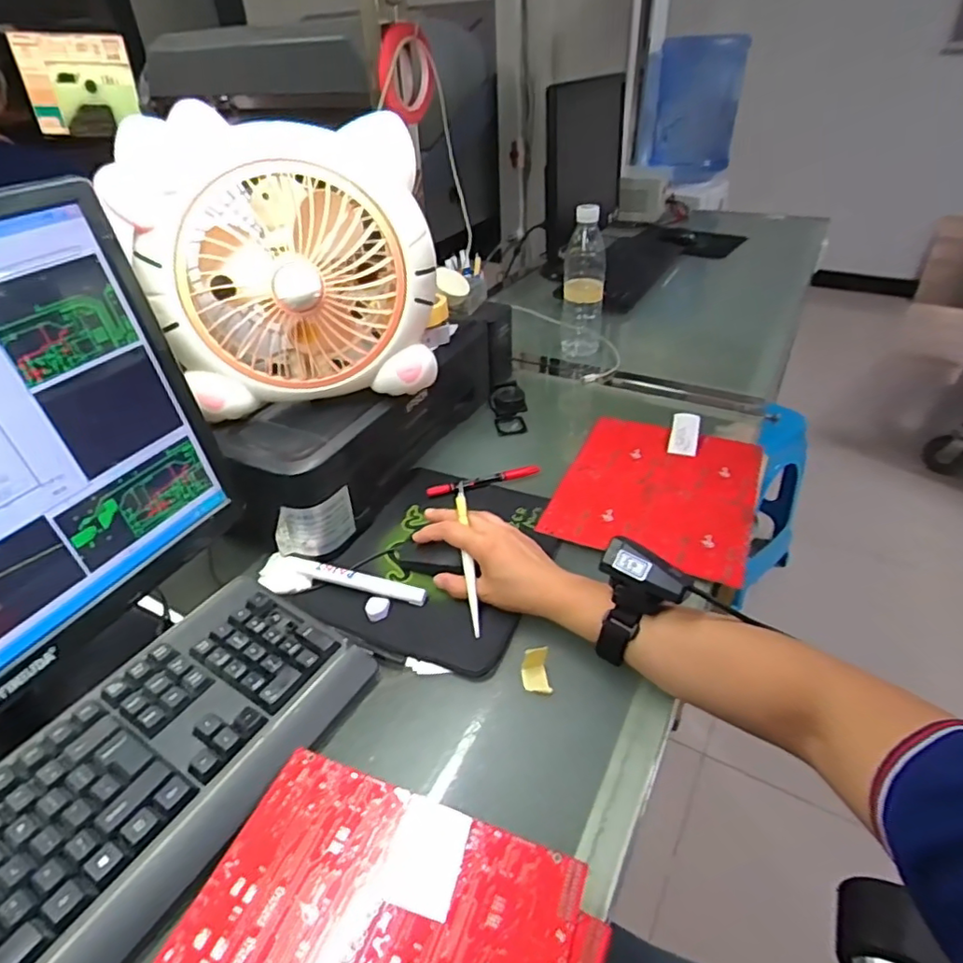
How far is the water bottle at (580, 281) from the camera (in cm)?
97.9
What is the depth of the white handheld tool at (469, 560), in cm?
55.0
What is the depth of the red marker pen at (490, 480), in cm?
70.6
